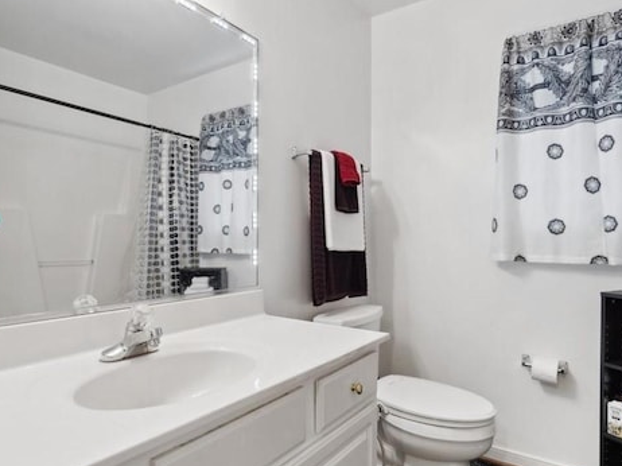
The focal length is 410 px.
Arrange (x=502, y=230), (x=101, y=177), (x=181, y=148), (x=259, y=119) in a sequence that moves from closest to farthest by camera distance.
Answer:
(x=101, y=177), (x=181, y=148), (x=259, y=119), (x=502, y=230)

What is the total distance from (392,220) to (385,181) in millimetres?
226

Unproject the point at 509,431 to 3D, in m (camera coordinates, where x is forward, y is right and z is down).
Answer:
(1.95, 0.95, 0.95)

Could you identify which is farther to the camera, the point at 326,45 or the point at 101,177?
the point at 326,45

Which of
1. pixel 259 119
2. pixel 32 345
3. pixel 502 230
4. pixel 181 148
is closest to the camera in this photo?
pixel 32 345

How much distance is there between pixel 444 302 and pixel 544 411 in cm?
65

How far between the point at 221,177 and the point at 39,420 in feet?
3.29

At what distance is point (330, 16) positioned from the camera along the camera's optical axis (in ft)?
6.81

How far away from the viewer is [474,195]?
2.07 meters

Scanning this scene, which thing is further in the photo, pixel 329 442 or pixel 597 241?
pixel 597 241

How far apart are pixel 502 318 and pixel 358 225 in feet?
2.71

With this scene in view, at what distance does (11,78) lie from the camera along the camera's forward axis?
959 mm

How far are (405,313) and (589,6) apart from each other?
164 centimetres

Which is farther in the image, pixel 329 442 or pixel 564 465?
pixel 564 465

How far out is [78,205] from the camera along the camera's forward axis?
108 cm

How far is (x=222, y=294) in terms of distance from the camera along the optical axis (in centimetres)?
144

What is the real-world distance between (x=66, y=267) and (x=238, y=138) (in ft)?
2.51

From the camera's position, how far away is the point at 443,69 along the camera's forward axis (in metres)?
2.17

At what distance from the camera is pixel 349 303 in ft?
6.97

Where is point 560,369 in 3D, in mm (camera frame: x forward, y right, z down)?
(1801, 1095, 602)

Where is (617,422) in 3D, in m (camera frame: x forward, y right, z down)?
(1.57, 1.17, 0.73)

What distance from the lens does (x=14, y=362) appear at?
0.89m

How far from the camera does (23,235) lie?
3.19 ft
